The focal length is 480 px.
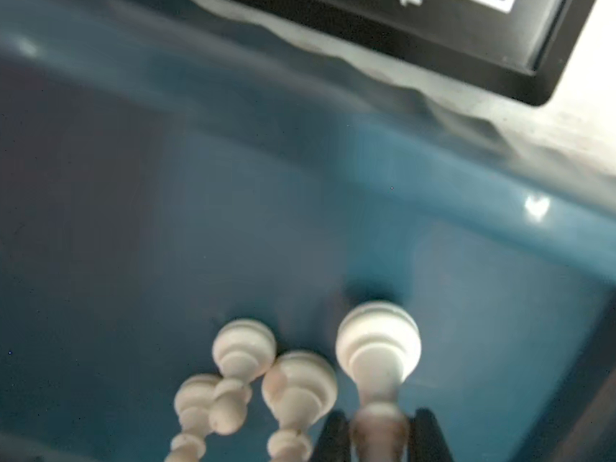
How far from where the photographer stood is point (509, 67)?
0.079 m

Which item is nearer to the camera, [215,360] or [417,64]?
[417,64]

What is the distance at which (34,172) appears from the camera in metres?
0.119

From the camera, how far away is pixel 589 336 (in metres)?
0.123

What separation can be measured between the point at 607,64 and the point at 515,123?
22 mm

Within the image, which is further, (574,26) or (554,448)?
(554,448)

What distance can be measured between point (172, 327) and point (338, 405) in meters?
0.051

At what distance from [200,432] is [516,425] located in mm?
89

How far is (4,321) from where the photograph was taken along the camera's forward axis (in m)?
0.143

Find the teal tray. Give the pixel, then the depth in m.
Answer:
[426, 162], 0.038 m

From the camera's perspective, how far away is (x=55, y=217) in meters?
0.124

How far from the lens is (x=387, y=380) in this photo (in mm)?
103

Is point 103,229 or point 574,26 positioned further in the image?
point 103,229

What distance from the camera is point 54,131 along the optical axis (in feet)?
0.370

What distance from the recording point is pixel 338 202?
11.2 centimetres

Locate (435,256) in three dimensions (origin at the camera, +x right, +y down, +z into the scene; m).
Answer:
(0.032, 0.005, 0.116)

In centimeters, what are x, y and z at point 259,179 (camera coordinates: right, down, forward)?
(-1.0, -1.2, 11.2)

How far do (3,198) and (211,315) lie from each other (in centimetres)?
5.5
